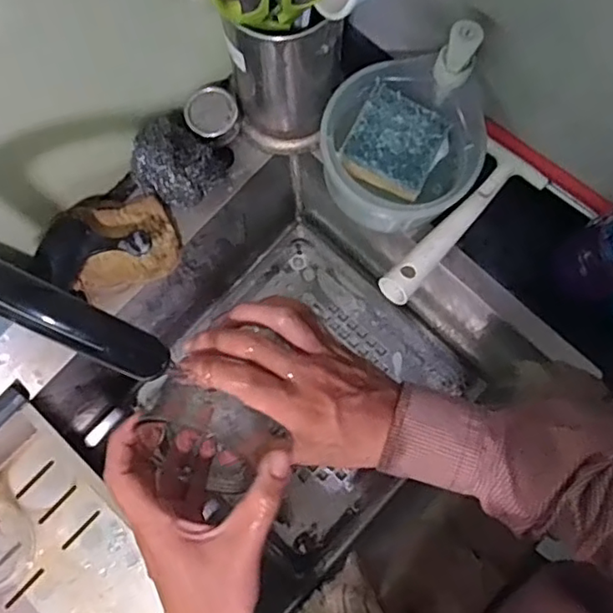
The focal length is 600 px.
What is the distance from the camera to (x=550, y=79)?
18.27 inches

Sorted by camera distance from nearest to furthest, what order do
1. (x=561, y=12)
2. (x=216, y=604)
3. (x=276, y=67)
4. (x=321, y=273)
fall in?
1. (x=216, y=604)
2. (x=561, y=12)
3. (x=276, y=67)
4. (x=321, y=273)

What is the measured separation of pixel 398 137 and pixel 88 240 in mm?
280

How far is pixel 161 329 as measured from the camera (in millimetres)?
762

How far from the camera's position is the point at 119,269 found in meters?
0.552

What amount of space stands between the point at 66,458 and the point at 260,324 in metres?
0.313

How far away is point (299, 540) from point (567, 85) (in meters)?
0.566

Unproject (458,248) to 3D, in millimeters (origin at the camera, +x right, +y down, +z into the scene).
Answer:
(144, -55, 572)

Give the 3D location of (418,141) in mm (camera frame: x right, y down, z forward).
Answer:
(96, -142, 516)

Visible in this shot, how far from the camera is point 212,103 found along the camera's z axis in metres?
0.564

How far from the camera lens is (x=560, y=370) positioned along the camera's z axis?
55.8 centimetres

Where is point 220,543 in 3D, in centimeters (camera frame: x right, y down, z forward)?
(-5.2, 14.5, 36.9)

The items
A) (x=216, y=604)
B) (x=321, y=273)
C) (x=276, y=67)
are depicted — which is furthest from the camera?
(x=321, y=273)

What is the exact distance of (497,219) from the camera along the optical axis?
0.594 meters

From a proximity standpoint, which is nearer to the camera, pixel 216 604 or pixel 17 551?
pixel 216 604

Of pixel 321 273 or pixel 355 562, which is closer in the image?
pixel 355 562

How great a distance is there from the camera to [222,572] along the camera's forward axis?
369mm

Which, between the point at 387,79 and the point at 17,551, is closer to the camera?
the point at 387,79

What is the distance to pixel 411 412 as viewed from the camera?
0.406m

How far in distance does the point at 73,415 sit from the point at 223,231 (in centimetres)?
24.0

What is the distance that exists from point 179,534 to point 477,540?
0.937 feet

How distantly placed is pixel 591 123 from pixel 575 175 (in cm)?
7.9

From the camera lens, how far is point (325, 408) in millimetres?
386
